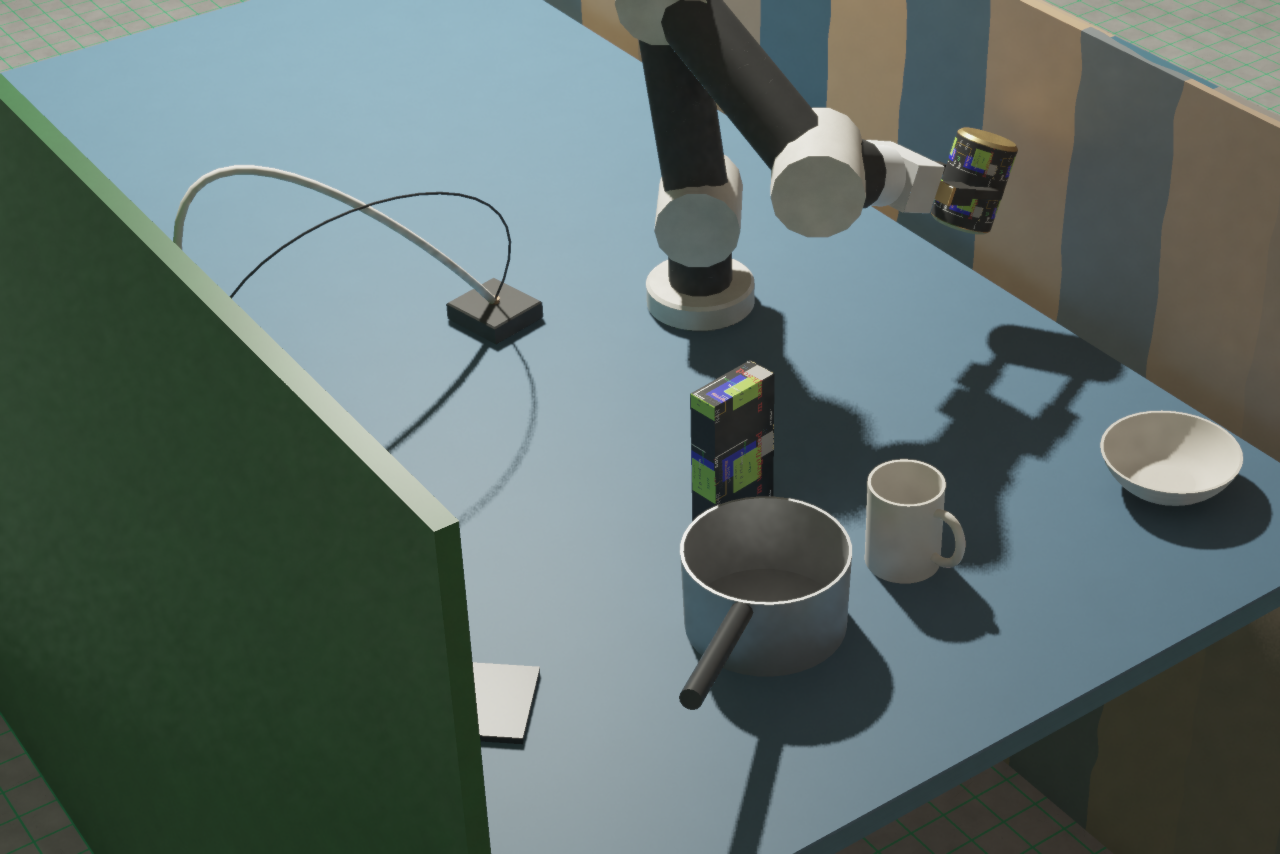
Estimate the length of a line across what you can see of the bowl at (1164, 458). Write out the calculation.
Physical size: about 14.6 cm
Edges: (1104, 458), (1242, 458)
Size in the image = 1242 - 1104 = 138 px
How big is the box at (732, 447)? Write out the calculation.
Physical size: about 14.1 cm
Edges: (732, 370), (732, 499)
Size in the image = 499 - 370 = 129 px
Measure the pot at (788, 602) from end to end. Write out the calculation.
Physical size: about 16.2 cm
Edges: (683, 602), (848, 603)
Size in the image = sqrt((848 - 683)^2 + (603 - 602)^2) = 165 px
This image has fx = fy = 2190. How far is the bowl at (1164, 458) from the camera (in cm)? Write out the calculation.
Distance = focal length * physical size / size in the image = 2190 * 14.6 / 138 = 231.7 cm
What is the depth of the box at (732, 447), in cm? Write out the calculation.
Distance = focal length * physical size / size in the image = 2190 * 14.1 / 129 = 239.4 cm
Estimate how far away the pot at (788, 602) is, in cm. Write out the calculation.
Distance = focal length * physical size / size in the image = 2190 * 16.2 / 165 = 215.0 cm
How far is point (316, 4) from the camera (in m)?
3.453
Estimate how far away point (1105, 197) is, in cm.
254.2
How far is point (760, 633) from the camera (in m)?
2.119
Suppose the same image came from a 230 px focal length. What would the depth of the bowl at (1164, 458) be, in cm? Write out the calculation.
Distance = focal length * physical size / size in the image = 230 * 14.6 / 138 = 24.3 cm
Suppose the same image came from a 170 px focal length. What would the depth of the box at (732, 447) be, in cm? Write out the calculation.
Distance = focal length * physical size / size in the image = 170 * 14.1 / 129 = 18.6 cm
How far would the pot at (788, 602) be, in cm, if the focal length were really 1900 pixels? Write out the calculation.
Distance = focal length * physical size / size in the image = 1900 * 16.2 / 165 = 186.5 cm
